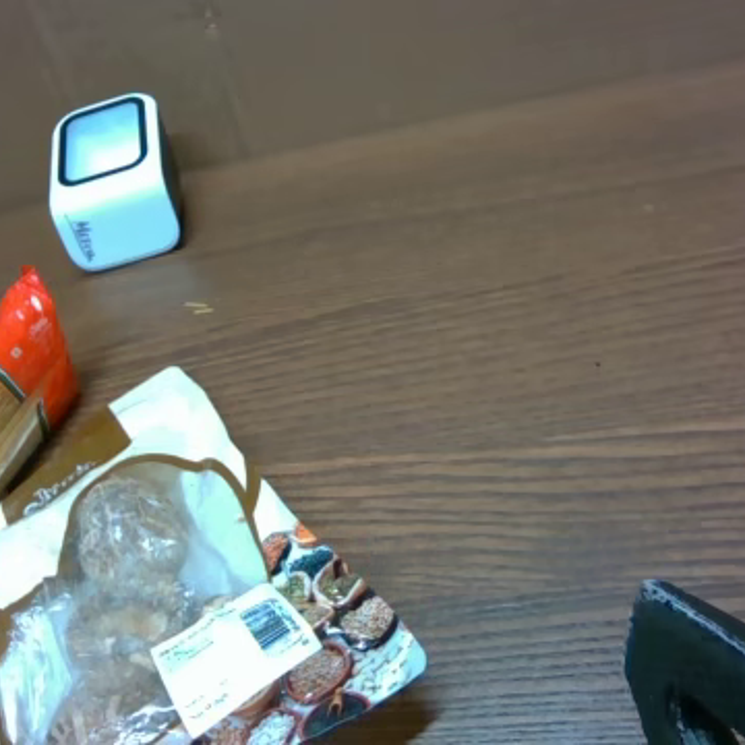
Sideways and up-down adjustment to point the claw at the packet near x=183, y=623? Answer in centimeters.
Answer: 4.2 centimeters to the left, then 11.0 centimeters down
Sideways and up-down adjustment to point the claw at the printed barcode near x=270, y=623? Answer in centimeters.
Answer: 1.0 centimeters to the left, then 10.0 centimeters down
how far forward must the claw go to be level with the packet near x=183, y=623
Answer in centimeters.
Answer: around 10.7 centimeters
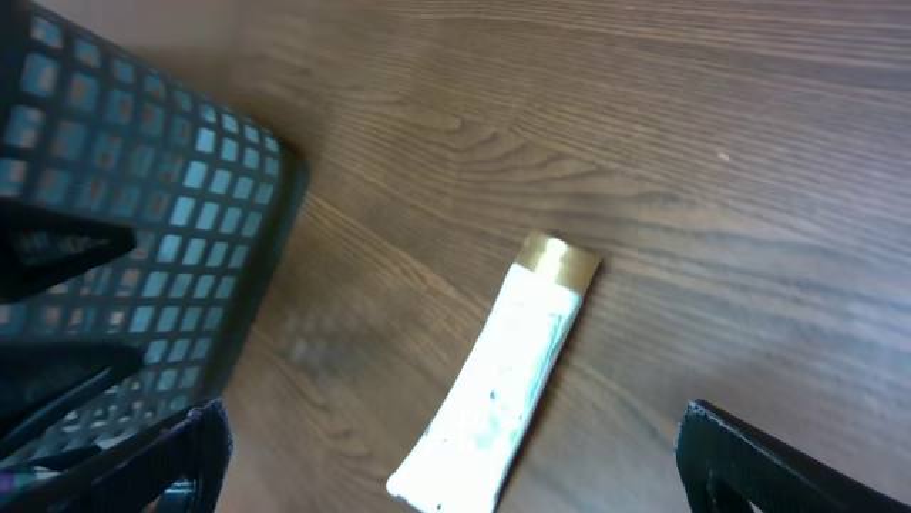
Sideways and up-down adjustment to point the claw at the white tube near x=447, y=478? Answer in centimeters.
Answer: 0.3 centimeters to the left, then 19.2 centimeters down
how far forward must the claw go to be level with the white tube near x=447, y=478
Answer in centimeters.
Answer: around 14.6 centimeters
